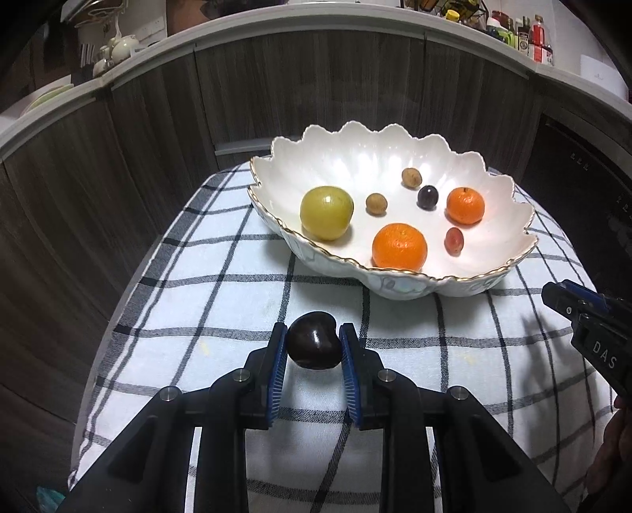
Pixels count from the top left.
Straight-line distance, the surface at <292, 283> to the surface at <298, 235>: seventy-three millimetres.
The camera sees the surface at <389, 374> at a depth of seventy-three millimetres.
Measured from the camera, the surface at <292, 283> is one hundred ninety-eight millimetres away.
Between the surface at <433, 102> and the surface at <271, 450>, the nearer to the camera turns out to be the surface at <271, 450>.
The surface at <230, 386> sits sixty-seven millimetres from the camera.
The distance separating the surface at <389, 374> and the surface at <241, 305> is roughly one hundred thirty-nine millimetres.
